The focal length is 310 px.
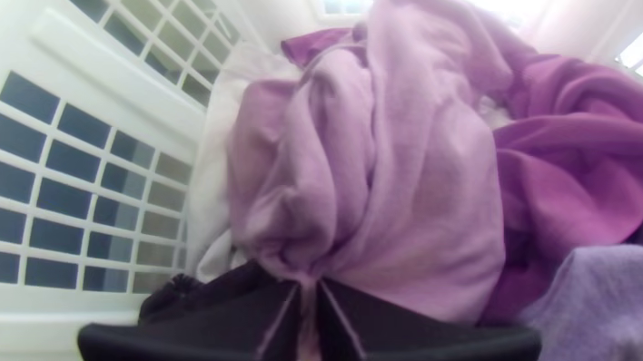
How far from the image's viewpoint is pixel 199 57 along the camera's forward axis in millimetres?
209

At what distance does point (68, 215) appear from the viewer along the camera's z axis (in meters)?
0.126

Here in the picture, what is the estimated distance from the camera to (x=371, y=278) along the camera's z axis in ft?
0.350

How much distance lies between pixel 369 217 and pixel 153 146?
0.494 ft

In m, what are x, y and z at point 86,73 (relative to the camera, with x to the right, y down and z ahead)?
(-0.124, -0.061, 0.126)

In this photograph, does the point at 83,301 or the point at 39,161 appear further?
the point at 83,301

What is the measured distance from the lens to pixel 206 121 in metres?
0.217

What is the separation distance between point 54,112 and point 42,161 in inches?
1.02

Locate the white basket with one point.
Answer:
(13,331)

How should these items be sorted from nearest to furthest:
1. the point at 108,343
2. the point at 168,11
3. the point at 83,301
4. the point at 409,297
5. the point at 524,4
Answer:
the point at 108,343
the point at 409,297
the point at 83,301
the point at 168,11
the point at 524,4

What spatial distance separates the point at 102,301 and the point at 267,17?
0.269m

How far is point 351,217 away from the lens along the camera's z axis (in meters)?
0.103

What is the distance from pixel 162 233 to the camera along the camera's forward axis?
7.62 inches

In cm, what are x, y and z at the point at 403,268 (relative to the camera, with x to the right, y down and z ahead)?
(3.0, 3.1, 10.6)

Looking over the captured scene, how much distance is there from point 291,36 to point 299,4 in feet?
0.112

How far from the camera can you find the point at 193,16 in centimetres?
19.5

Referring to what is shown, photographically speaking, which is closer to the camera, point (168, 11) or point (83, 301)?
point (83, 301)

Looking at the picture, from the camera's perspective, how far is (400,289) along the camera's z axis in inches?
4.20
